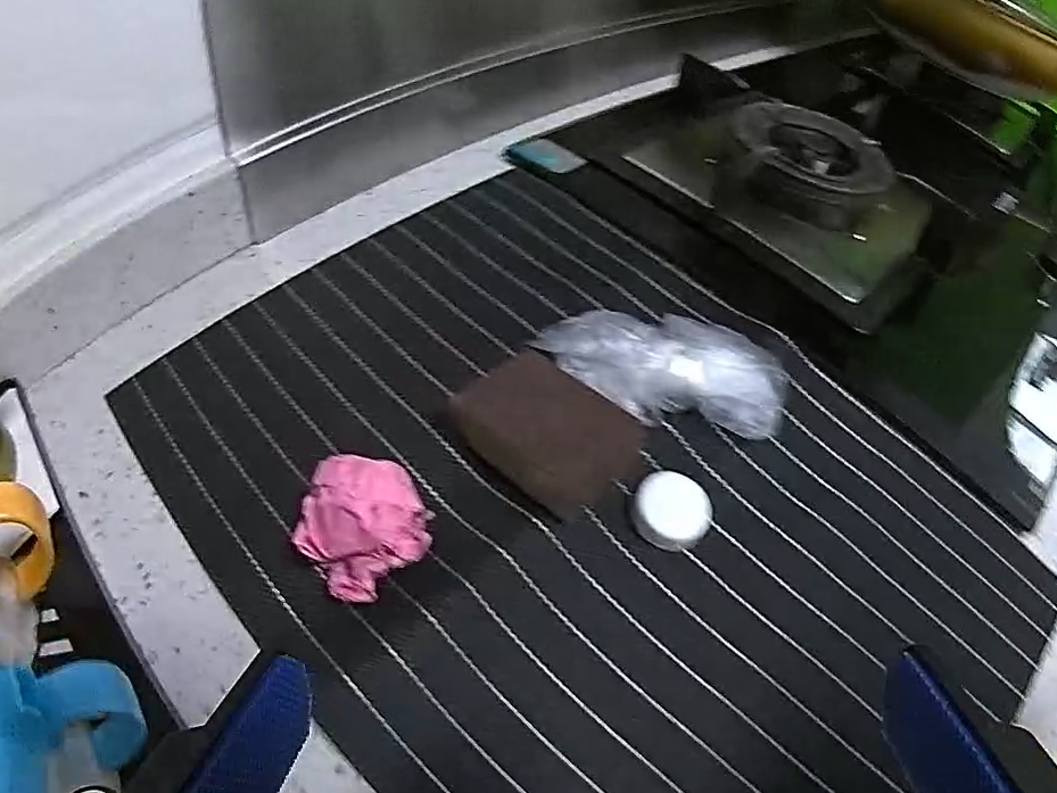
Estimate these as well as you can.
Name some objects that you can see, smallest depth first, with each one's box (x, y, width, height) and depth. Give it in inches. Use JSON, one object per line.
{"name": "pink crumpled cloth", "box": [292, 454, 138, 149], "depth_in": 9.8}
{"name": "brown sponge", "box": [447, 349, 199, 170], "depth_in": 11.4}
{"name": "white round cap", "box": [633, 471, 79, 80], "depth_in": 11.6}
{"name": "clear plastic bag", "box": [534, 311, 254, 128], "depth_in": 12.4}

